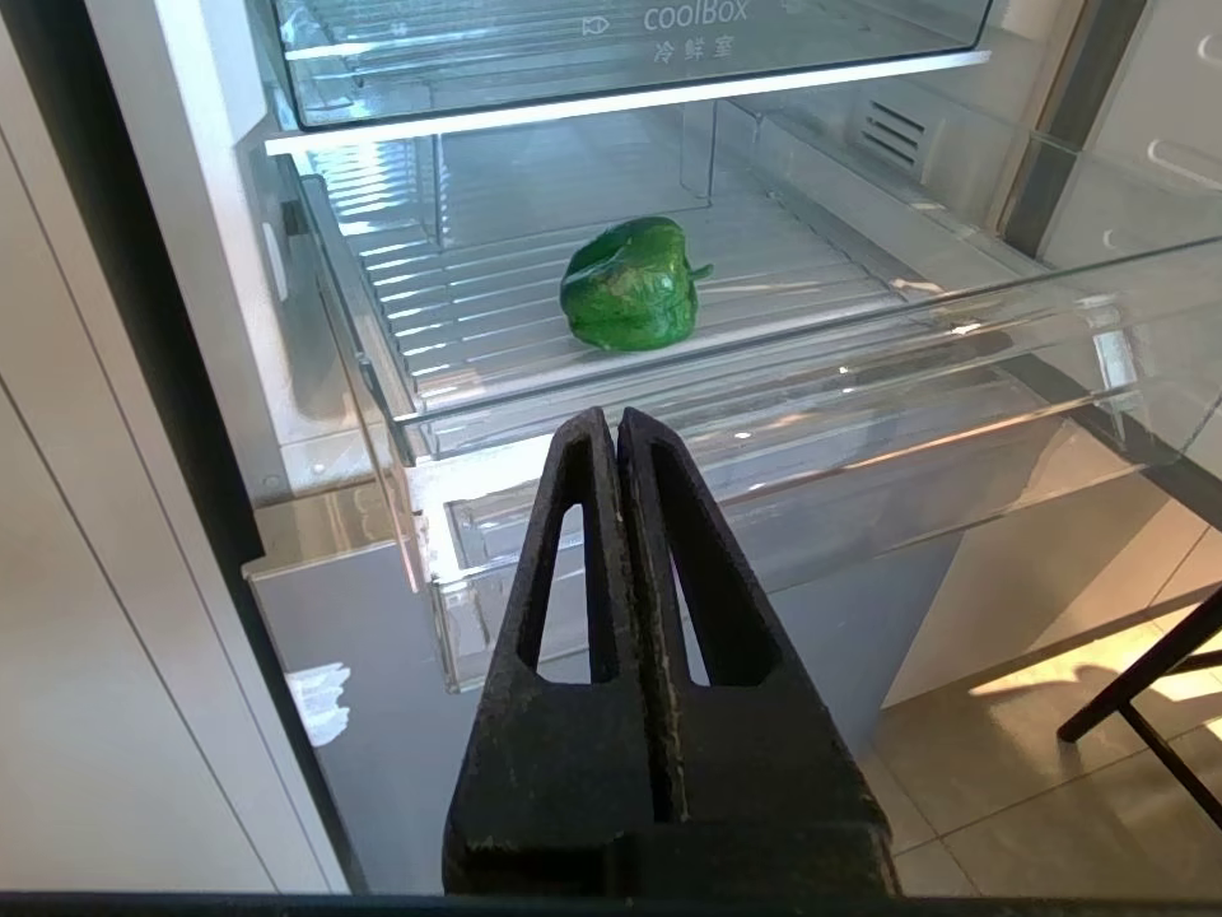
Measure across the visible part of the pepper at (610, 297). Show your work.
Real size ≈ 8.6 cm
Edge pixels: (565, 316), (692, 265)
Size in pixels = √((692 − 565)² + (316 − 265)²) = 137 px
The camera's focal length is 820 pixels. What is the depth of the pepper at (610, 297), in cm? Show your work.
Distance from the camera = focal length × real size / size in pixels = 820 × 8.6 / 137 = 51.5 cm
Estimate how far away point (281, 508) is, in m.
0.51
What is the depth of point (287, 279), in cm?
46.0
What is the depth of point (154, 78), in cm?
36.3
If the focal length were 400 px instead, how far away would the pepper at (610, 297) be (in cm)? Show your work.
Distance from the camera = focal length × real size / size in pixels = 400 × 8.6 / 137 = 25.1 cm
